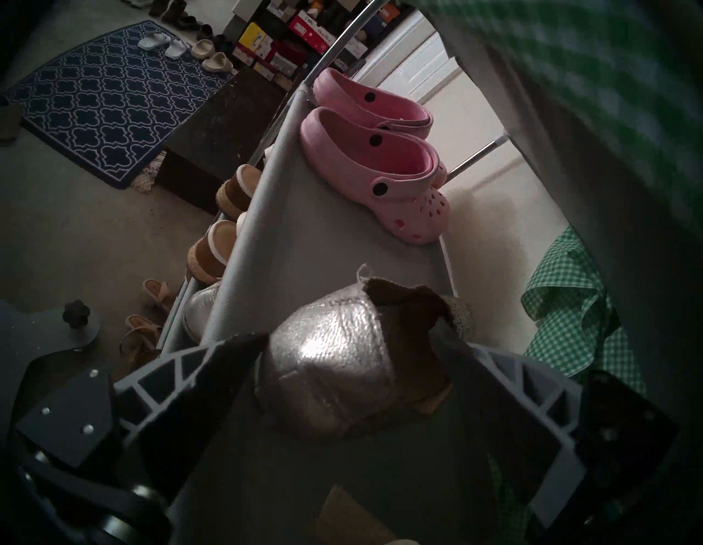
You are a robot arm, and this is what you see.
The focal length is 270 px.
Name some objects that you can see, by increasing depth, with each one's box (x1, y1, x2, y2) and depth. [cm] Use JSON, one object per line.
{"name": "green gingham cloth", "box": [490, 227, 646, 545], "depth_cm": 20.4}
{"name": "tan sandal", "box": [187, 220, 236, 285], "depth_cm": 27.2}
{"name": "pink clog", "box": [300, 108, 450, 245], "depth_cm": 27.3}
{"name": "tan sandal", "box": [216, 164, 262, 220], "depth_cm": 34.4}
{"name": "pink clog", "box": [313, 68, 433, 139], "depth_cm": 37.5}
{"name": "tan sandal", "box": [125, 314, 162, 336], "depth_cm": 59.6}
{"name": "tan sandal", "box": [142, 279, 176, 313], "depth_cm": 65.5}
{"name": "white slipper", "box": [138, 32, 171, 51], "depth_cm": 108.0}
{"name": "white slipper", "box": [164, 39, 188, 60], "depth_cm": 119.1}
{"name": "white slipper", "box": [191, 39, 216, 60], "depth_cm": 134.2}
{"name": "white slipper", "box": [202, 52, 233, 73], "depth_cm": 137.6}
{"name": "red shoe box", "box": [289, 10, 336, 54], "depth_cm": 143.4}

